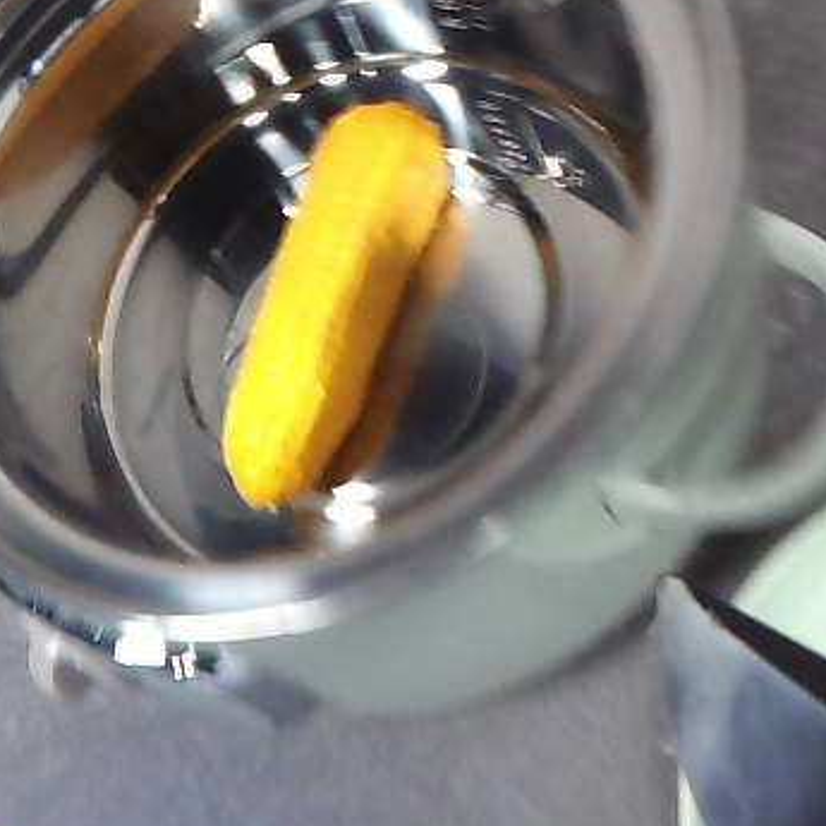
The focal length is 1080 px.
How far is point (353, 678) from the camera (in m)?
0.272
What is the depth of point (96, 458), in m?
0.351
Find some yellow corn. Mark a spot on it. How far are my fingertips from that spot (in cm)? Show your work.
Where the fingertips would meet: pixel (312, 600), depth ≈ 13.4 cm
Yellow corn: pixel (331, 302), depth ≈ 31.1 cm
Ahead = object depth - fingertip depth = 31.1 - 13.4 = 17.7 cm
Right of the fingertips ≈ 0.5 cm
Down from the fingertips ≈ -5.2 cm
Total distance = √(ahead² + right² + down²) = √(17.7² + 0.5² + (-5.2)²) = 18.5 cm
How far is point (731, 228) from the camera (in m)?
0.233
